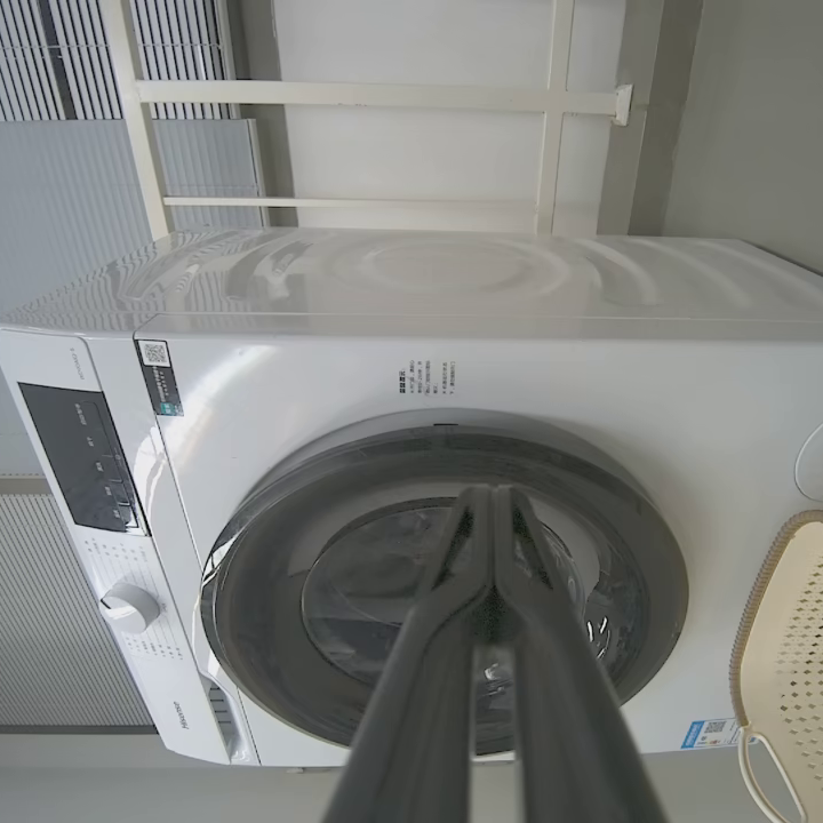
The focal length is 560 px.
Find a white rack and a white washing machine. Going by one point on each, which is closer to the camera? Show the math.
White rack: pixel (550, 101), depth ≈ 100.6 cm
White washing machine: pixel (280, 381), depth ≈ 42.9 cm
Depths: 42.9 < 100.6
Answer: white washing machine
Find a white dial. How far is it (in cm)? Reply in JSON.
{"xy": [128, 604], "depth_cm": 52.9}
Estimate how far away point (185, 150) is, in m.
1.015
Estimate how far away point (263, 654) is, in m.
0.538
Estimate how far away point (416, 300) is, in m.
0.487
